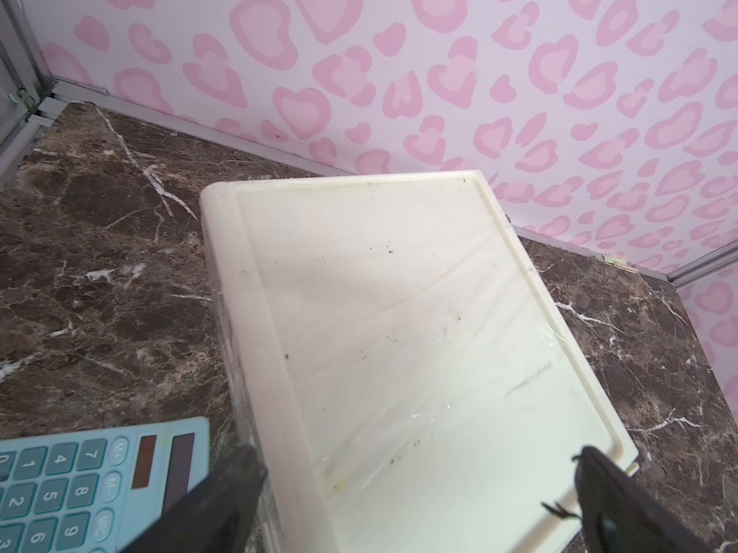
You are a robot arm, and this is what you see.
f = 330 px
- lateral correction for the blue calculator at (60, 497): left
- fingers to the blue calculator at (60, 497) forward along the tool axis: 7.5 cm
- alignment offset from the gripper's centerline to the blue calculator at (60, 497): left by 24.3 cm, down by 14.0 cm
